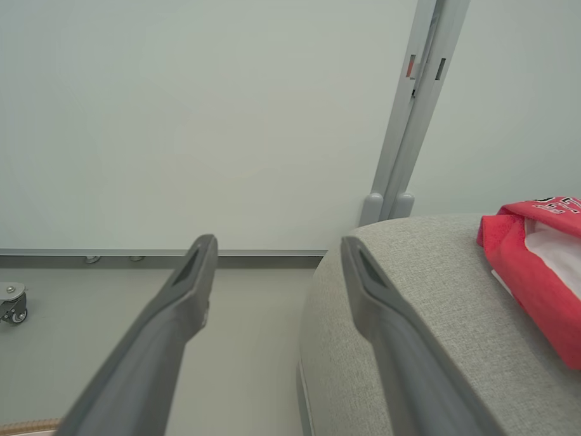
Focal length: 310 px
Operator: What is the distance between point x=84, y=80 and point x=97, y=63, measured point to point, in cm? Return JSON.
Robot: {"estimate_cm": 3.7}
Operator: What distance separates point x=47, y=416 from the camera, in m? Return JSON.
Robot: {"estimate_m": 0.460}
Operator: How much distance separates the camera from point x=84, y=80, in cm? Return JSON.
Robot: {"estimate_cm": 48.8}
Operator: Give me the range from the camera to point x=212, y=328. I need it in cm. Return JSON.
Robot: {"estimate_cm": 63.1}
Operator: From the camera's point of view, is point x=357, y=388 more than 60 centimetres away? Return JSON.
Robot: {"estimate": false}
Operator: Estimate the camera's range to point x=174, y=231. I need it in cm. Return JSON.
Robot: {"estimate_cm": 67.5}
